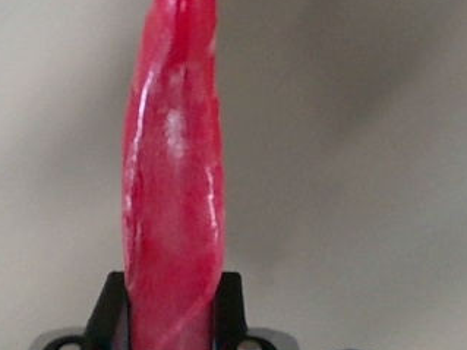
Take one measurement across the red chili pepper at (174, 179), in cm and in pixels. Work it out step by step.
Real size ≈ 2.5 cm
Edges: (123, 179), (221, 179)
Size in the image = 221 − 123 = 98 px
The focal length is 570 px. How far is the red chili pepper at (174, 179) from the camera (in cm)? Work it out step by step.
Depth = focal length × real size ÷ size in the image = 570 × 2.5 ÷ 98 = 14.5 cm
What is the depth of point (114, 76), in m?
0.19
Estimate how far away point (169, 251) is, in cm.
14.1
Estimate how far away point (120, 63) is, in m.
0.19
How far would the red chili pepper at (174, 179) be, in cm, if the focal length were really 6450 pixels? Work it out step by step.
Depth = focal length × real size ÷ size in the image = 6450 × 2.5 ÷ 98 = 164.5 cm
